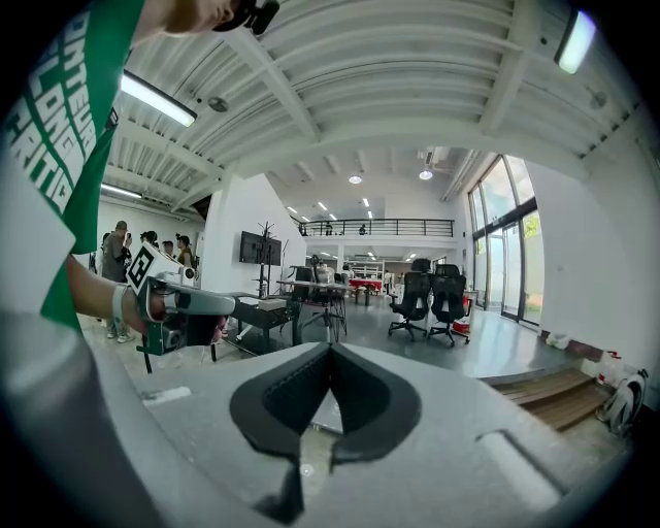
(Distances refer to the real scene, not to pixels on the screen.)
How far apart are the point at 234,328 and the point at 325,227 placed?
634.4cm

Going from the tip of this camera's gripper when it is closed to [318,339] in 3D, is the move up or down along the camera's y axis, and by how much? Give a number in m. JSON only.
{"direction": "down", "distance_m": 0.911}

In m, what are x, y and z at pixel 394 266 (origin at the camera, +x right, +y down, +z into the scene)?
(3.048, -0.028, 7.109)

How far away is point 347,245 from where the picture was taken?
722.8cm

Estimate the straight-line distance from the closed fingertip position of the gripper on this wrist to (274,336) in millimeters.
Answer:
2128

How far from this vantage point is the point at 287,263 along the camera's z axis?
4682mm

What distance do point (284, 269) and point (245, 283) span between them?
52.86 inches

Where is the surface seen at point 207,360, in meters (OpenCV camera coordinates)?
(-1.489, 1.135, 1.441)

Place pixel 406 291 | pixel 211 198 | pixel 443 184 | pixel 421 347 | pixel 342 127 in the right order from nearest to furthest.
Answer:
pixel 342 127
pixel 421 347
pixel 406 291
pixel 211 198
pixel 443 184

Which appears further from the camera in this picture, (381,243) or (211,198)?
(381,243)

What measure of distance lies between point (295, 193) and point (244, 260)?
6015 mm

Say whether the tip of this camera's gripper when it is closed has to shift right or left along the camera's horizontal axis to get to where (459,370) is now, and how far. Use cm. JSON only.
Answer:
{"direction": "right", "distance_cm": 129.0}

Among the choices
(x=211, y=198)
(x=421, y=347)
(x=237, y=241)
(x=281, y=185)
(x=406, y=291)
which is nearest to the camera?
(x=421, y=347)

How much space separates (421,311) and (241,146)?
3.52 metres

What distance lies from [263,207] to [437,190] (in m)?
7.42

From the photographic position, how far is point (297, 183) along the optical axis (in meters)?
7.86

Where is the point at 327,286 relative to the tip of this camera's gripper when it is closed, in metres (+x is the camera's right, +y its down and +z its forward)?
(-0.028, 0.178, 1.769)

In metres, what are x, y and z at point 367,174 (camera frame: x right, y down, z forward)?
(1.807, -4.477, 6.814)

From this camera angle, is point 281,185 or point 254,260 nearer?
point 254,260

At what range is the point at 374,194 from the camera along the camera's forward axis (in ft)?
22.23

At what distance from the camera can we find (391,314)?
3.57 meters

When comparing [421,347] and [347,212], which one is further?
[347,212]

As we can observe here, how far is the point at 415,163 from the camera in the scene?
5.26m

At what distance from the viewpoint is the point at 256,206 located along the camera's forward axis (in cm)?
347.2

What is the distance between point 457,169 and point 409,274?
5.50m

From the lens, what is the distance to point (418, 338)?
2.03m

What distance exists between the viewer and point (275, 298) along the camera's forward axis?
1424mm
